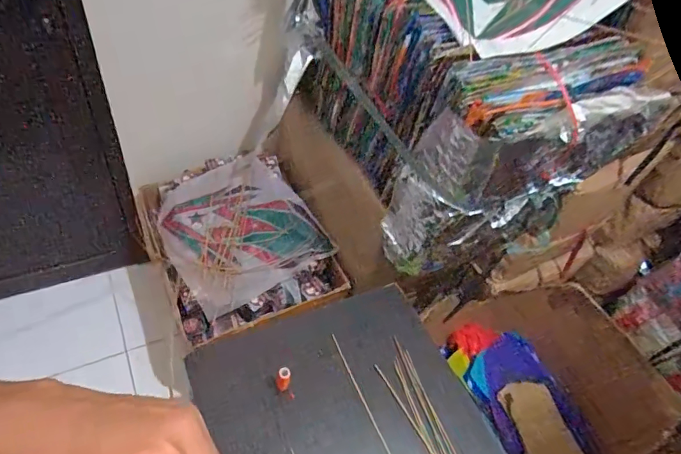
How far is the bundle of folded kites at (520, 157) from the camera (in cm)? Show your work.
Edge pixels: (383, 250), (638, 49)
Actual size: about 60.4 cm
Apparent size = sqrt((638 - 383)^2 + (250 - 49)^2) = 325 px
Focal length: about 450 px
Distance from the camera = focal length * actual size / apparent size = 450 * 60.4 / 325 = 83.6 cm
